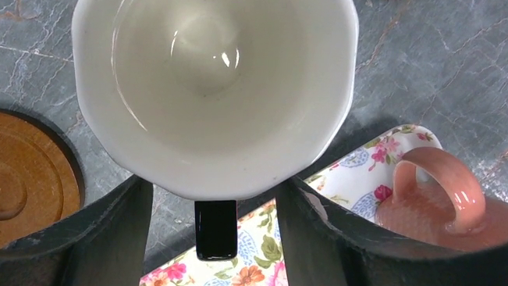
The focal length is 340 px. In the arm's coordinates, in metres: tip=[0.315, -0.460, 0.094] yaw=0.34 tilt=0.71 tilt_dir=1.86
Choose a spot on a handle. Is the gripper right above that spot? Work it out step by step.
Handle: pixel (214, 212)
Going straight down, the gripper lands at: (212, 177)
Offset right in the image ≈ 0.000 m
Offset up in the image ≈ -0.002 m
Image right, in the arm's axes = (cos(yaw), sin(yaw)) = (cos(0.34), sin(0.34)) = (0.943, 0.333)
Image up, in the arm's axes = (-sin(yaw), cos(yaw)) = (-0.333, 0.943)
Move = offset right × image right + offset up × image up = 0.000 × (0.943, 0.333) + (-0.002) × (-0.333, 0.943) = (0.001, -0.002) m
Goal = tip + move = (0.315, -0.460) + (0.001, -0.002) = (0.316, -0.462) m
Length of the move = √(0.001² + (-0.002)²) = 0.002 m
Lined up (within 0.02 m)? 0.002 < 0.02, so yes
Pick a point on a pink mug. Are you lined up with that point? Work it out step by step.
Pink mug: pixel (439, 212)
Going straight down, the gripper lands at: (212, 177)
Offset right in the image ≈ 0.127 m
Offset up in the image ≈ -0.031 m
Image right, in the arm's axes = (cos(yaw), sin(yaw)) = (cos(0.34), sin(0.34)) = (0.943, 0.333)
Image up, in the arm's axes = (-sin(yaw), cos(yaw)) = (-0.333, 0.943)
Move = offset right × image right + offset up × image up = 0.127 × (0.943, 0.333) + (-0.031) × (-0.333, 0.943) = (0.130, 0.013) m
Goal = tip + move = (0.315, -0.460) + (0.130, 0.013) = (0.445, -0.447) m
Length of the move = √(0.130² + 0.013²) = 0.131 m
Lined up (within 0.02 m)? 0.131 ≥ 0.02, so no
